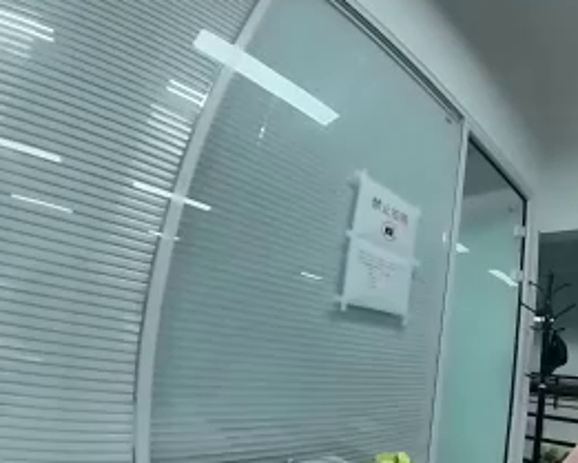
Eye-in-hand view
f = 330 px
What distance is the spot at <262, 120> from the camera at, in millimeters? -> 1043 millimeters
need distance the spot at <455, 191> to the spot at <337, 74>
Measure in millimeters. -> 739 millimeters
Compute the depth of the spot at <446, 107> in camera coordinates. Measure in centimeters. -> 152.5 centimeters
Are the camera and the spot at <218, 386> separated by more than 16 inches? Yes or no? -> Yes
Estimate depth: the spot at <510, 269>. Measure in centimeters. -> 181.6 centimeters
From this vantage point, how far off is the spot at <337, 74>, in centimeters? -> 121.2 centimeters
